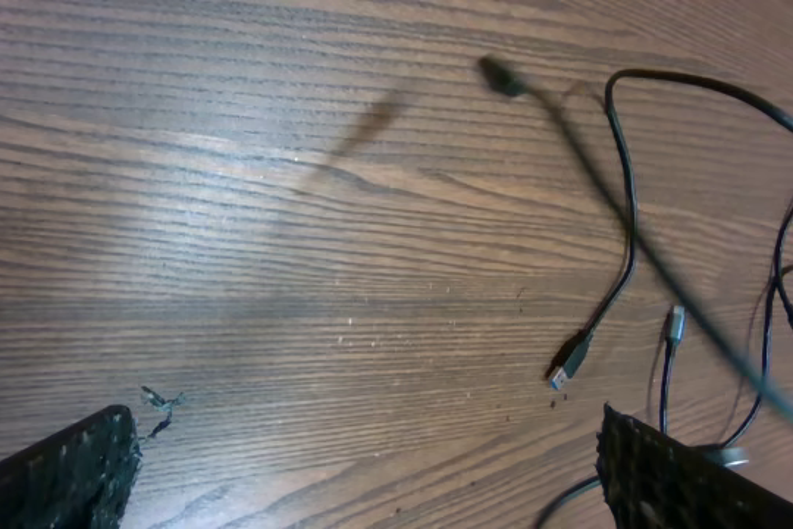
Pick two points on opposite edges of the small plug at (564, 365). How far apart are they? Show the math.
True span ~ 4.8 cm
Opposite edges: (552, 385), (587, 329)
Span in pixels = sqrt((587 - 552)**2 + (385 - 329)**2) = 66 px
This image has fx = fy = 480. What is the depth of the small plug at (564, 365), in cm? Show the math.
Distance from the camera = focal length * true span / span in pixels = 480 * 4.8 / 66 = 34.9 cm
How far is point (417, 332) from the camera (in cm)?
27.6
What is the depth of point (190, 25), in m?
0.206
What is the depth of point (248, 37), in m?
0.217
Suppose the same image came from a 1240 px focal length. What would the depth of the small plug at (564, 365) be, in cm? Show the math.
Distance from the camera = focal length * true span / span in pixels = 1240 * 4.8 / 66 = 90.2 cm
